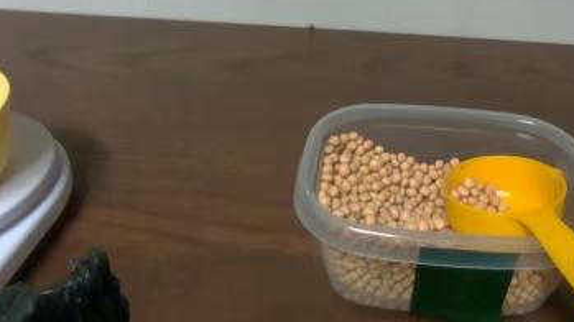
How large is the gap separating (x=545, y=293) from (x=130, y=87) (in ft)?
1.264

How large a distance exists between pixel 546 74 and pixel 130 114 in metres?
0.399

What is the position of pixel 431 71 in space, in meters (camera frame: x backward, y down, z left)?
(-0.518, -0.090, -0.146)

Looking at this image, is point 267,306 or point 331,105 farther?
point 331,105

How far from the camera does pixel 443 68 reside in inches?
20.51

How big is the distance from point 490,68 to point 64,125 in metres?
0.394

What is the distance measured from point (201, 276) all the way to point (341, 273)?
0.087m

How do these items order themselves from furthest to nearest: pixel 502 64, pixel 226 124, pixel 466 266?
pixel 502 64 → pixel 226 124 → pixel 466 266

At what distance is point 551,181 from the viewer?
271 millimetres

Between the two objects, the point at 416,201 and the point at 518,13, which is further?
the point at 518,13

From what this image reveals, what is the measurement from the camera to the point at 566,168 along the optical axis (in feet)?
0.925

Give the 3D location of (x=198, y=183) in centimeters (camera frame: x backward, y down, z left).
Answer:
(-38.9, 1.5, 5.9)

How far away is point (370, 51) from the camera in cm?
55.4

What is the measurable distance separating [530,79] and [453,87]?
87mm

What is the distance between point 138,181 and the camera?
394 millimetres

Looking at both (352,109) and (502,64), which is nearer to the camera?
(352,109)

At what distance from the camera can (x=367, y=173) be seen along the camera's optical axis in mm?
304

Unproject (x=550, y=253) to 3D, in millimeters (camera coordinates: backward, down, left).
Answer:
(-215, 40, -111)

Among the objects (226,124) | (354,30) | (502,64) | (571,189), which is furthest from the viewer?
(354,30)

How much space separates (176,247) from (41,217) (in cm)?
7.6

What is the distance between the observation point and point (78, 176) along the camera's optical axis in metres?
0.400

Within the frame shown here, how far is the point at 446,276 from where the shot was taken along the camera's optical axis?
0.253 m

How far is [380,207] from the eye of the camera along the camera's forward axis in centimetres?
27.9
